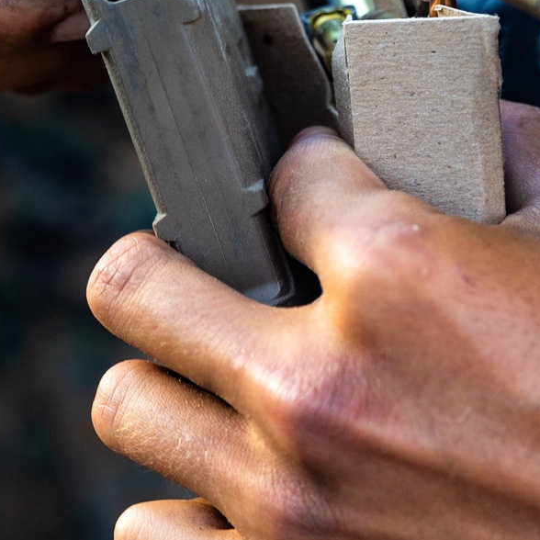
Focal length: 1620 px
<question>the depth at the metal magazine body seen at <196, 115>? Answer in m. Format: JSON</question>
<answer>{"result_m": 0.354}</answer>
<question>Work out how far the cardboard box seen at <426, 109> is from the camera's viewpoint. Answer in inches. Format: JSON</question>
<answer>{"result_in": 13.6}</answer>
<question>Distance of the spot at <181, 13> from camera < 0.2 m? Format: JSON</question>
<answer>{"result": false}</answer>
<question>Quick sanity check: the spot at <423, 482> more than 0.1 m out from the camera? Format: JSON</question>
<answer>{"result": true}</answer>
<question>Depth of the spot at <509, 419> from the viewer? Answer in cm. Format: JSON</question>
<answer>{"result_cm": 32.0}</answer>
